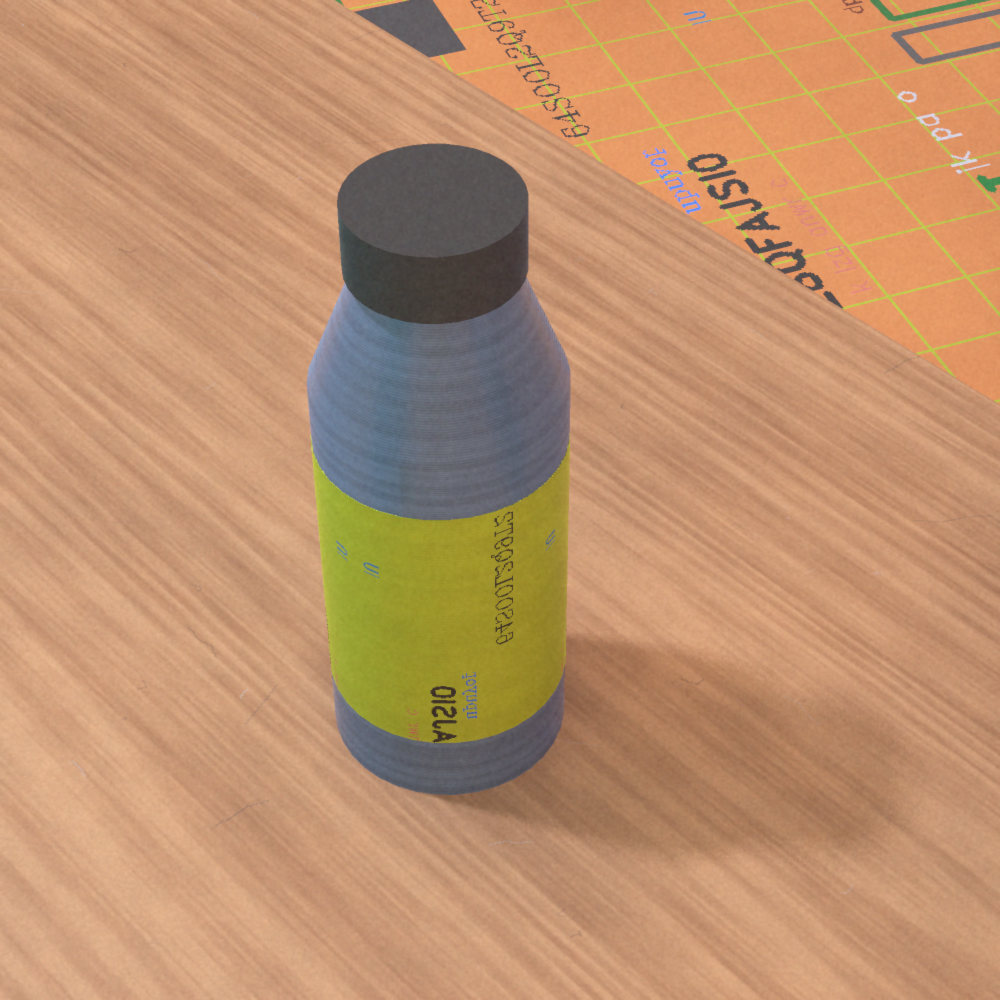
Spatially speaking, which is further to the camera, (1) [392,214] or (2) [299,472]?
(2) [299,472]

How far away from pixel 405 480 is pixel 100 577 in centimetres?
11.9

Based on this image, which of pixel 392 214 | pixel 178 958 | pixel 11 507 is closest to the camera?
pixel 392 214

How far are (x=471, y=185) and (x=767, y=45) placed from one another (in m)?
0.272

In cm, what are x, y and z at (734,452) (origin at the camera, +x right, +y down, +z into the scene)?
(5.1, -1.0, 48.4)

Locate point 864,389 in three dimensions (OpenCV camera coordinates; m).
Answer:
(0.081, -0.025, 0.498)

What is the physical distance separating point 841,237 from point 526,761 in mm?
184

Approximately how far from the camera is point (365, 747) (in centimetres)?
41.6

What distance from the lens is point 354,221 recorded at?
0.345 meters

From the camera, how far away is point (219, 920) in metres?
0.396

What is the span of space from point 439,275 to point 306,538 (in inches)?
5.33

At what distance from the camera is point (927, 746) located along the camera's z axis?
0.424m

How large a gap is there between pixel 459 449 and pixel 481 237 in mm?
36

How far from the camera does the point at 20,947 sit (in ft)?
1.286

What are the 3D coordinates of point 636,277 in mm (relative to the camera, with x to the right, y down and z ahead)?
(32, -53, 528)

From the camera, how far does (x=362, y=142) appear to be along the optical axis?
0.569m

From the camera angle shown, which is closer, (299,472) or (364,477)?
(364,477)

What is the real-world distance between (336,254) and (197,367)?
5.1cm

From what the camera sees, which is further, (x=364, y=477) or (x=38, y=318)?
(x=38, y=318)

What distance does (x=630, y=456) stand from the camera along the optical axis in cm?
48.3

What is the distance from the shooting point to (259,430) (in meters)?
0.490

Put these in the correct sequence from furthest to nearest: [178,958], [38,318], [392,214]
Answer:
[38,318] → [178,958] → [392,214]

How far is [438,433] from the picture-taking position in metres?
0.356
